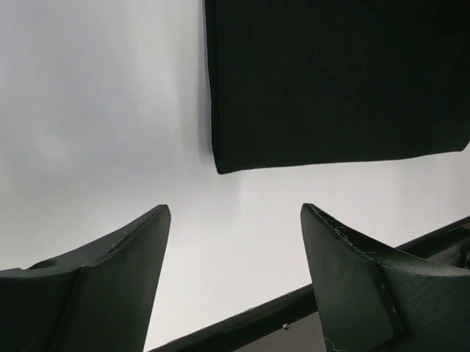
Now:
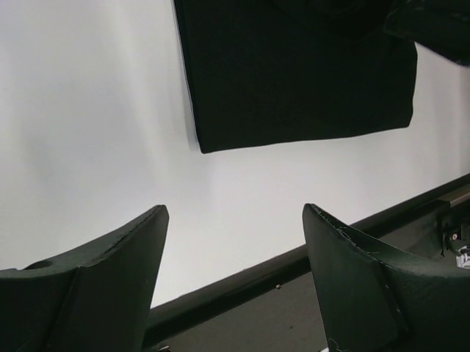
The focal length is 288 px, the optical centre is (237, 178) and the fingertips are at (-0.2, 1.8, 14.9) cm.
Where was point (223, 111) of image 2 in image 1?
[253, 118]
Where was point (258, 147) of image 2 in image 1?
[289, 167]
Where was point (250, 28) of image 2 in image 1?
[304, 2]
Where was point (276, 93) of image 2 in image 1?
[324, 98]
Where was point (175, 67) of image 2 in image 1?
[192, 54]
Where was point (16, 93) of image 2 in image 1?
out of view
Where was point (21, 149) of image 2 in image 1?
out of view
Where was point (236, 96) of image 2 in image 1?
[273, 98]
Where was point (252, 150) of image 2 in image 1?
[283, 170]
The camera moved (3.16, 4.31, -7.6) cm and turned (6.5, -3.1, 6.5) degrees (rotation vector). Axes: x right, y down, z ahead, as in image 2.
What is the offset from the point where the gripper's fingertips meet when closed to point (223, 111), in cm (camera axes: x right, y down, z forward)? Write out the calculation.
Same point in image 1: (253, 118)
Lens distortion: small
Corrected for the turn = (253, 118) rotated by (-6.5, 3.1, -6.5) degrees = (263, 149)
Parallax in x = 263 - 223 = 40 px
Pixels from centre = 263 - 237 = 26 px
Depth = (focal length × move right - pixels from centre × move ahead) / parallax = (288 × 3.16 - 26 × (-7.6)) / 40 = (910.08 - (-197.6)) / 40 = 1107.68 / 40 = 27.7 cm
Right of the camera = (x - centre x) × depth / focal length = (223 - 237) × 27.7 / 288 = -1.3 cm
Down from the camera = (y - centre y) × depth / focal length = (111 - 178) × 27.7 / 288 = -6.4 cm
Offset = (right, down, depth) - fingertips = (-1.3, -6.4, 27.7) - (-0.2, 1.8, 14.9) = (-1.1, -8.2, 12.8) cm
If I closed now, would that point be between the fingertips? no
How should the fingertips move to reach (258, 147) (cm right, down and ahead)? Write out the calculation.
Same point in image 1: (289, 167)
Lens distortion: small
Corrected for the turn = (289, 167) rotated by (-6.5, 3.1, -6.5) degrees = (306, 193)
Parallax in x = 306 - 258 = 48 px
Pixels from centre = 306 - 237 = 69 px
Depth = (focal length × move right - pixels from centre × move ahead) / parallax = (288 × 3.16 - 69 × (-7.6)) / 48 = (910.08 - (-524.4)) / 48 = 1434.48 / 48 = 29.9 cm
Right of the camera = (x - centre x) × depth / focal length = (258 - 237) × 29.9 / 288 = 2.2 cm
Down from the camera = (y - centre y) × depth / focal length = (147 - 178) × 29.9 / 288 = -3.2 cm
Offset = (right, down, depth) - fingertips = (2.2, -3.2, 29.9) - (-0.2, 1.8, 14.9) = (2.4, -5.0, 15.0) cm
If I closed now, would that point be between the fingertips? no
